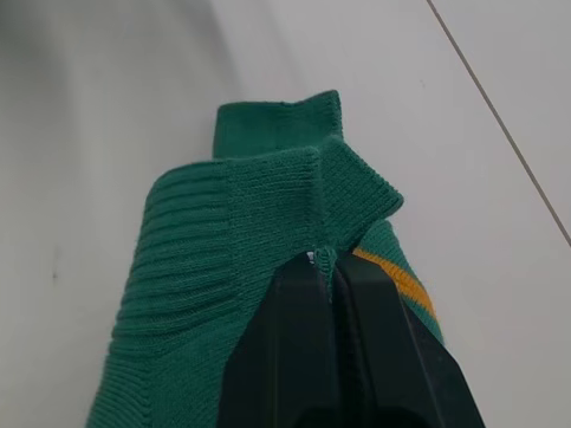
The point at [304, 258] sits 0.09 m from the camera.
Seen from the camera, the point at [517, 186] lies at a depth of 0.23 m.
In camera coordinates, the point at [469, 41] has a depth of 0.28 m.
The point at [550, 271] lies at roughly 0.21 m from the camera.
